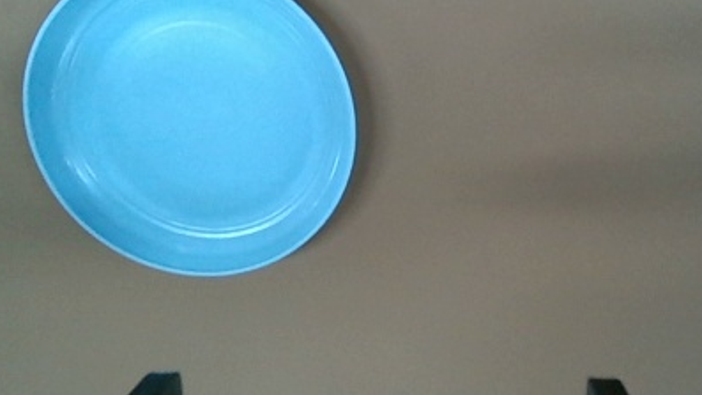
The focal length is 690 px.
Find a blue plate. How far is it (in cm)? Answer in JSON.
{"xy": [190, 116], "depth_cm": 41.9}
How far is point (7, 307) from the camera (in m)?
0.47
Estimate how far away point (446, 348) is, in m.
0.47
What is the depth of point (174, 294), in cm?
46.3
